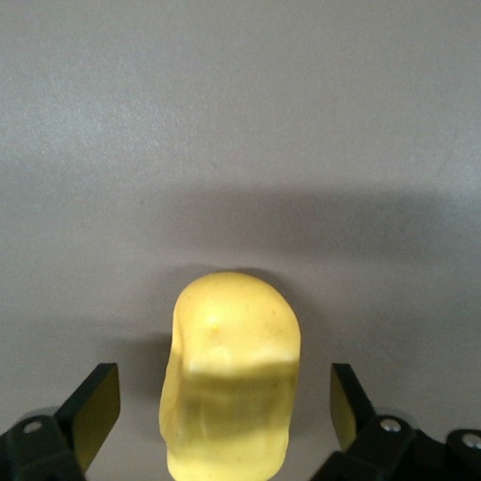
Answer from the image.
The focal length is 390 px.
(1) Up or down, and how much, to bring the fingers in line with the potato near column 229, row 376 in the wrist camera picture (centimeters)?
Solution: up by 1.7 cm
